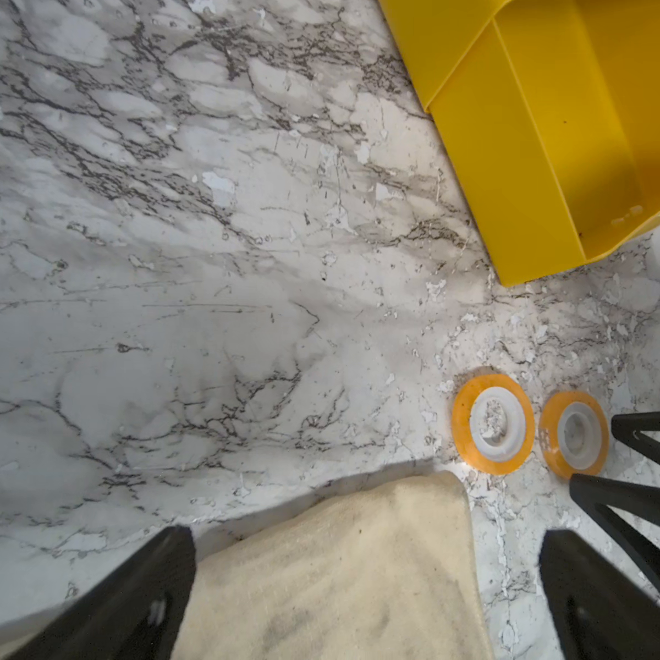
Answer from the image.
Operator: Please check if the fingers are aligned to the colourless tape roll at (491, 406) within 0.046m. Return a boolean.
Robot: false
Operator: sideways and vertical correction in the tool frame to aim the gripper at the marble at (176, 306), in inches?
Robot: left: 3in; up: 1in
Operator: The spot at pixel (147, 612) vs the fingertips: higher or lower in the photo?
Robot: lower
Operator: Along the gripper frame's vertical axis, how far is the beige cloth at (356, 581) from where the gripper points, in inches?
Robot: down: 3in
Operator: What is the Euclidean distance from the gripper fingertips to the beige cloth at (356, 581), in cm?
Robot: approximately 10cm
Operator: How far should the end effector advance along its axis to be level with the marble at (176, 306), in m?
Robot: approximately 0.09m
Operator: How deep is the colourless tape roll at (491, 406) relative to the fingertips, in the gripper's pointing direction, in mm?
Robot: approximately 120mm
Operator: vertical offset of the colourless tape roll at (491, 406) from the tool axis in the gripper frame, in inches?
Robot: down: 2in
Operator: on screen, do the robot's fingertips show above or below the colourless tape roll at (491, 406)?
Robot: below
